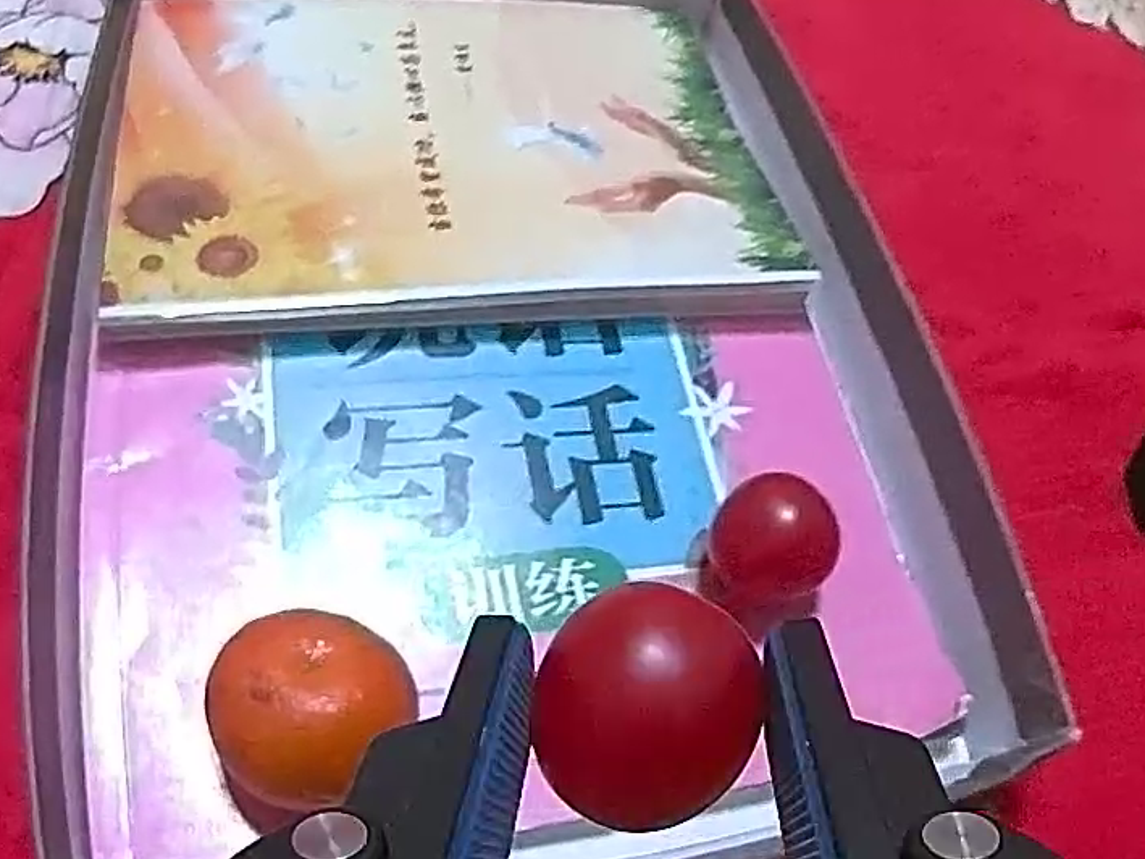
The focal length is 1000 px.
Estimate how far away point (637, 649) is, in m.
0.11
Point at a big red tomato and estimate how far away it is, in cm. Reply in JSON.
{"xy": [650, 709], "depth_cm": 10.9}
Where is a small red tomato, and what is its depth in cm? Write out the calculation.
Position in the image: (775, 535)
Edges: (708, 540), (840, 540)
Apparent size = 840 - 708 = 132 px
Actual size ≈ 3.1 cm
Distance = focal length * actual size / apparent size = 1000 * 3.1 / 132 = 23.5 cm
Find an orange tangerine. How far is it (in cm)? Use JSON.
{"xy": [310, 701], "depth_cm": 16.8}
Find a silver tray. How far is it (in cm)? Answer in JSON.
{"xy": [929, 401], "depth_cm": 27.0}
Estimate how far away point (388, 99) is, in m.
0.29
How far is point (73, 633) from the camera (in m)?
0.18
